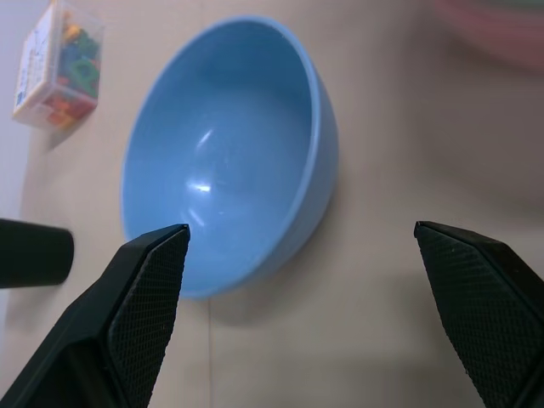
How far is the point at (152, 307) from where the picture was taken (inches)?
2.9 inches
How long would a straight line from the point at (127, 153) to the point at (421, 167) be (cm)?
16.3 centimeters
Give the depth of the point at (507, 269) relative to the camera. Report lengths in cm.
6.8 centimeters
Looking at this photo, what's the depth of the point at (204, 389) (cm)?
20.7 centimeters
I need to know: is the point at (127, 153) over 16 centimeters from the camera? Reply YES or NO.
YES
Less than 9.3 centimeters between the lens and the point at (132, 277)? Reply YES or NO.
YES
